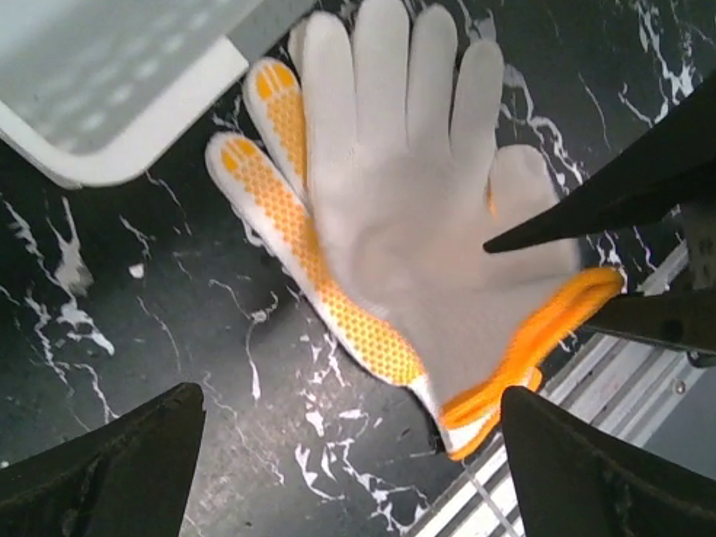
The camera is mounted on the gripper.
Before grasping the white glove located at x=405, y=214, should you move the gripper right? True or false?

True

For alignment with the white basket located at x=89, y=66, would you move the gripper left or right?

I'm going with left.

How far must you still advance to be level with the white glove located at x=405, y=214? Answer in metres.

0.14 metres.

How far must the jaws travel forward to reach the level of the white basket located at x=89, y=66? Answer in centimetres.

Roughly 14 centimetres ahead of the tips.

